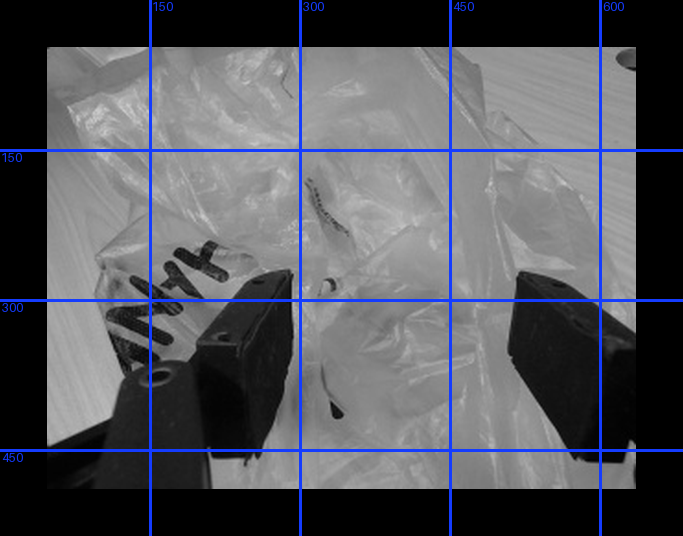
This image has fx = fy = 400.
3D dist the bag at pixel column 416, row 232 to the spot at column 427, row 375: 2.8 in
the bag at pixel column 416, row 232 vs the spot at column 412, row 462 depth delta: 1.5 in
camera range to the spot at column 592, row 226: 7.2 in
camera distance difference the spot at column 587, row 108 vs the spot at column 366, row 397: 5.2 in
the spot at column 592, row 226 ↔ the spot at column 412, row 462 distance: 5.3 in
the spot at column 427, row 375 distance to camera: 7.1 in
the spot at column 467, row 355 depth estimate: 7.0 in
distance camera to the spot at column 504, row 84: 13.7 in
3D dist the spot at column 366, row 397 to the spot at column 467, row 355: 2.0 in
